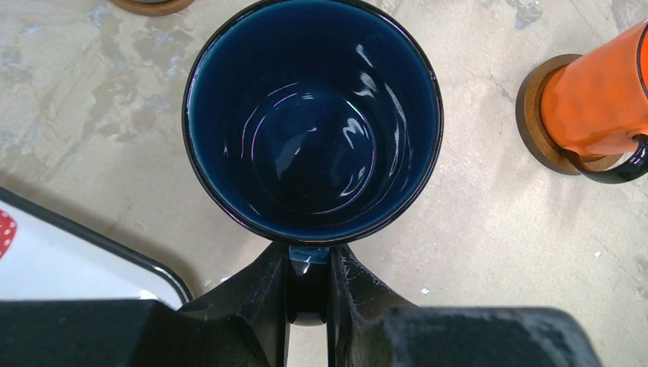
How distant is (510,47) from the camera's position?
11.77 inches

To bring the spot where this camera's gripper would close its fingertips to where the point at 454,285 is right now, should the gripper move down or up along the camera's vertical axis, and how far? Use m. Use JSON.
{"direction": "down", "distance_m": 0.056}

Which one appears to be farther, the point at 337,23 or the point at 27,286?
the point at 27,286

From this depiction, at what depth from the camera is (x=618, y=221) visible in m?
0.297

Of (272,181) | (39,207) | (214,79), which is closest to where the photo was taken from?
(214,79)

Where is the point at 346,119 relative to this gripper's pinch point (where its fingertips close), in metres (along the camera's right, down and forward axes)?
(0.016, -0.058, 0.013)

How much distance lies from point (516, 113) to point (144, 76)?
1.030ft

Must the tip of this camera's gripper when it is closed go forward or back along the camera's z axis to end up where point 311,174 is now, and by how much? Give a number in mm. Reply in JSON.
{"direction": "forward", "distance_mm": 19}

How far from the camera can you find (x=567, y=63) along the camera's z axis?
11.48 inches

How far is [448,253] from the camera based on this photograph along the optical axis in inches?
10.67

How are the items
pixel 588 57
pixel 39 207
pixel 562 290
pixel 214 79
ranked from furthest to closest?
1. pixel 562 290
2. pixel 588 57
3. pixel 39 207
4. pixel 214 79

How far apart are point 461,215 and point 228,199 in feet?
0.729

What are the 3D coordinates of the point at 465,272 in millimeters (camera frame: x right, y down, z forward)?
(114, 71, 272)

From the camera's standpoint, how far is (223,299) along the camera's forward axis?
7.6 cm

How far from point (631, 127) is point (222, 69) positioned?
26.3cm

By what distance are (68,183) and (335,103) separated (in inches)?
8.33

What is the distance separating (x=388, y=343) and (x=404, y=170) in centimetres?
10.5

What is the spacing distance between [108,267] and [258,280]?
198mm

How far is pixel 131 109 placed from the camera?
24.8 cm

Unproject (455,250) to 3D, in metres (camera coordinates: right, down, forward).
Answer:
(0.106, 0.053, 0.272)

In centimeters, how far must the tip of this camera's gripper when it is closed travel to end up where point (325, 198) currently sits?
2.8

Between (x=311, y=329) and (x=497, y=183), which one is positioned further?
(x=497, y=183)

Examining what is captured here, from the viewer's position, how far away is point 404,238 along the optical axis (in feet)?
0.877

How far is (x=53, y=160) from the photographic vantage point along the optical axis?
0.237 m

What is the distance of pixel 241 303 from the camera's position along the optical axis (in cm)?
7.3

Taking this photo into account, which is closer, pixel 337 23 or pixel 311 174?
pixel 337 23

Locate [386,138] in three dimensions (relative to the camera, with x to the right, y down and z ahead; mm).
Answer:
(26, -22, 150)
